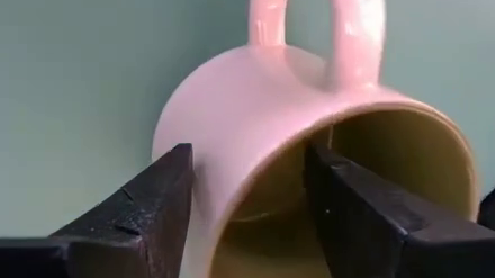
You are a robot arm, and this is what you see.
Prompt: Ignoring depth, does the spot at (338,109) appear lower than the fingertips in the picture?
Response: no

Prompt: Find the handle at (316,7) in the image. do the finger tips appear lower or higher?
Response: lower

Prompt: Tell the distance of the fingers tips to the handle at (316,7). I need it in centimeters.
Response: roughly 10.2 cm

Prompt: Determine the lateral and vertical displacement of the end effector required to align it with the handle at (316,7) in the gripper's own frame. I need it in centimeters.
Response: right 3.4 cm; up 3.6 cm

